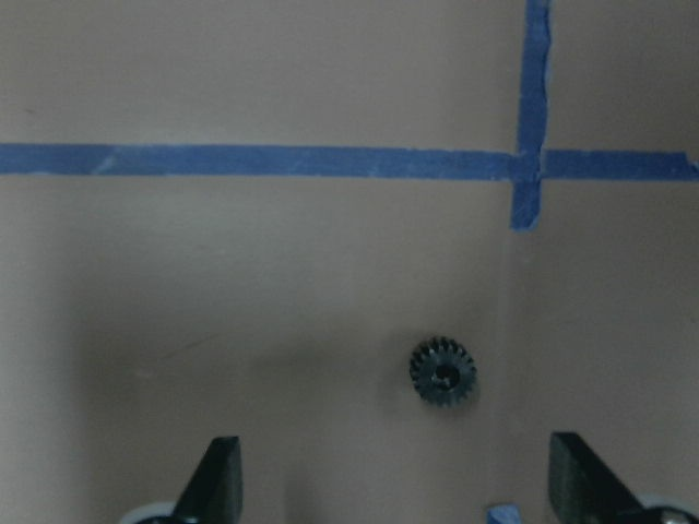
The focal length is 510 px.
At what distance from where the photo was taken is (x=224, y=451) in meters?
0.135

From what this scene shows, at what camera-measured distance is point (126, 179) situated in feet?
0.548

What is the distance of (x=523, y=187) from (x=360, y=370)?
3.33 inches

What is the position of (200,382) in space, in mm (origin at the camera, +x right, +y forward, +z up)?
(-53, 178, -42)

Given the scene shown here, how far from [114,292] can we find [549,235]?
0.150m

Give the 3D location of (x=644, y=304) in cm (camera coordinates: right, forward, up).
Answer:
(10.4, 18.0, -1.4)

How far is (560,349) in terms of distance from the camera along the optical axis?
0.181 metres

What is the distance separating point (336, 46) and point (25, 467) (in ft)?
0.598

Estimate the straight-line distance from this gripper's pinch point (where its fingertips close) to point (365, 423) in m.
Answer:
0.023

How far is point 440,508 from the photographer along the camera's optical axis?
0.188 meters

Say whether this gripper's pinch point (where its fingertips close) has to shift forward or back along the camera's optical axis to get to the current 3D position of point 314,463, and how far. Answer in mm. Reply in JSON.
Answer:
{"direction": "forward", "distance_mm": 23}

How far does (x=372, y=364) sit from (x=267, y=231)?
0.059m

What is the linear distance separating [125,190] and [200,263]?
0.112 ft

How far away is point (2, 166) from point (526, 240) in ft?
0.579

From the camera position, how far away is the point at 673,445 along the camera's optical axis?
0.616ft

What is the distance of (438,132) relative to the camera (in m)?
0.169

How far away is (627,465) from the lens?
0.188m

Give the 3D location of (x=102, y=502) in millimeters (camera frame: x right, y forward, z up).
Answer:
(-90, 183, -86)

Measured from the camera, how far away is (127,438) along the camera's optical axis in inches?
7.07

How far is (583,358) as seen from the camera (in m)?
0.182

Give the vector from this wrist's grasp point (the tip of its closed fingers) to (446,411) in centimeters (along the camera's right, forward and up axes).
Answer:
(2.1, 2.2, 0.4)

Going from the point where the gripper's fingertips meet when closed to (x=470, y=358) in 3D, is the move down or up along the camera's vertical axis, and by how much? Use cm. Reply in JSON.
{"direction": "up", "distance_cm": 2.5}
